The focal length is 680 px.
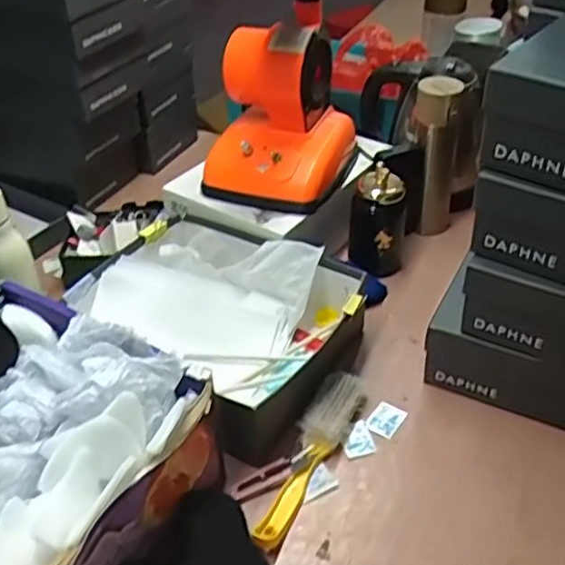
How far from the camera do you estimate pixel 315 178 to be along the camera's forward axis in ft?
2.978

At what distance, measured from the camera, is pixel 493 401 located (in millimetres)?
785

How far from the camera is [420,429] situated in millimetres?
772

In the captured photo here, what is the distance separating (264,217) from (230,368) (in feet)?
0.680

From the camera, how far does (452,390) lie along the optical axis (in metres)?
0.804

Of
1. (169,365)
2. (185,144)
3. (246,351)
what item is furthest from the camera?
(185,144)

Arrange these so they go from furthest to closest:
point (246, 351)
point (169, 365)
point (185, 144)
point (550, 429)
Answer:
point (185, 144) → point (246, 351) → point (550, 429) → point (169, 365)

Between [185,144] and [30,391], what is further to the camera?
[185,144]

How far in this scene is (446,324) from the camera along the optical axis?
75.5cm

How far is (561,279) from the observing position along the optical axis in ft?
2.169

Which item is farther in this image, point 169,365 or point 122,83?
point 122,83

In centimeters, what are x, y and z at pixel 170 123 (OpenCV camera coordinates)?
(-20.1, -28.6, 122.1)

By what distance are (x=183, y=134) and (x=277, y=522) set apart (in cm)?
80.0

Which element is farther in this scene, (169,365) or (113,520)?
(169,365)

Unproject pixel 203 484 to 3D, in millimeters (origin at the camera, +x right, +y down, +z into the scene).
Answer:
(-80, 203, 691)

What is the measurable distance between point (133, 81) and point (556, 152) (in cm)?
68.7

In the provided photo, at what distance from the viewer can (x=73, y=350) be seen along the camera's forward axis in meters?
0.643

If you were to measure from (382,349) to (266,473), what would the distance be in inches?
9.11

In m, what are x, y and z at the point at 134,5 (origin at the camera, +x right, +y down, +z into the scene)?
(-0.211, -0.395, 0.971)

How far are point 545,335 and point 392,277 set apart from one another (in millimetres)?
288

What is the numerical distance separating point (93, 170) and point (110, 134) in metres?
0.063

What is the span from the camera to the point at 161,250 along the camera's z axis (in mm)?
890

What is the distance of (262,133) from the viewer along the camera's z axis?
0.913 m
